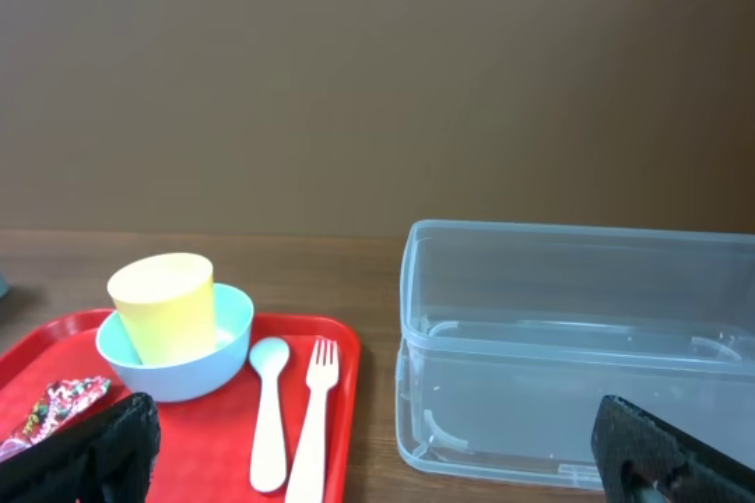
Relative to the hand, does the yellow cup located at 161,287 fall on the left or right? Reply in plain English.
For alignment with the yellow cup located at 161,287, the direction of travel is left.
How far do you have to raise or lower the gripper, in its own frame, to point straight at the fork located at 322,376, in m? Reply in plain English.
For the arm to point straight at the fork located at 322,376, its up/down shift in the tool frame is 0.172 m down.
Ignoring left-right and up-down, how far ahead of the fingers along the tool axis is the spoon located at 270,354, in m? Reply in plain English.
The forward offset of the spoon located at 270,354 from the gripper's fingertips along the gripper's pointing direction is 0.245 m.
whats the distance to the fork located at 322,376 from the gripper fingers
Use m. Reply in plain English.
Distance from the claw tips to the fork located at 322,376 is estimated at 0.280 m.
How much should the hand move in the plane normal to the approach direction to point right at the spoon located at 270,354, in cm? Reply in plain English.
To line the gripper up with the spoon located at 270,354 in its own frame, it should move 9.2 cm to the left and 17.2 cm down.
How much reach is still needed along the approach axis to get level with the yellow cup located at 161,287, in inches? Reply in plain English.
Looking down the gripper's axis, the fingertips are behind the yellow cup located at 161,287 by 9.1 in.
